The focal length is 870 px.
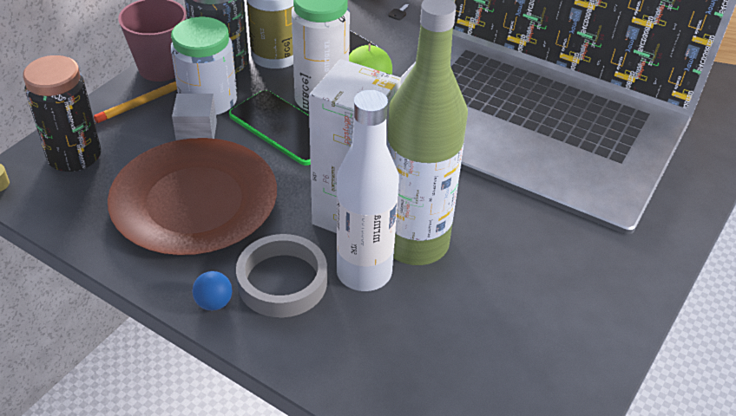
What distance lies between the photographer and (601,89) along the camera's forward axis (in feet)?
3.79

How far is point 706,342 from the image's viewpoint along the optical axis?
6.636 ft

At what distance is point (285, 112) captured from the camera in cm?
111.1

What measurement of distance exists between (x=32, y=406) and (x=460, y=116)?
140.3cm

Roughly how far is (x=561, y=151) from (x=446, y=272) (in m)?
0.24

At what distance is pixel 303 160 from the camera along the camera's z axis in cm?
104.8

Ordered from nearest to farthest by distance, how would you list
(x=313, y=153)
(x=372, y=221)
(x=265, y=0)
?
1. (x=372, y=221)
2. (x=313, y=153)
3. (x=265, y=0)

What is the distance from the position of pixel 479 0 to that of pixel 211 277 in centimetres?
56.8

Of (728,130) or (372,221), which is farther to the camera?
(728,130)

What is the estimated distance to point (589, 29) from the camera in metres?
1.13

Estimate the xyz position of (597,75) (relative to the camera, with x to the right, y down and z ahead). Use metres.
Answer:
(0.305, -0.176, 1.158)

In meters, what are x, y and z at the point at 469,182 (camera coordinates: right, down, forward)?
(0.122, -0.031, 1.041)

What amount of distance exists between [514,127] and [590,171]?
11.3 cm

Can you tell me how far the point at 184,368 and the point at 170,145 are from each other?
3.267ft

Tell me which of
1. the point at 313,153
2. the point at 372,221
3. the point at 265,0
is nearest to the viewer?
the point at 372,221

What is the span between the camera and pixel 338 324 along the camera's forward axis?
887mm

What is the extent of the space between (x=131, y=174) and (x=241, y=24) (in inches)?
10.13

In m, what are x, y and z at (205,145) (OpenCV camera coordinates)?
(-0.197, -0.076, 1.054)

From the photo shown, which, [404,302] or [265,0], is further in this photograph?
[265,0]

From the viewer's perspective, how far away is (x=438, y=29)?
759 millimetres

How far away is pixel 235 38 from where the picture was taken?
1.14m

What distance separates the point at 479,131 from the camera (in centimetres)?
108.9

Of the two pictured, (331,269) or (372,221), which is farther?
(331,269)
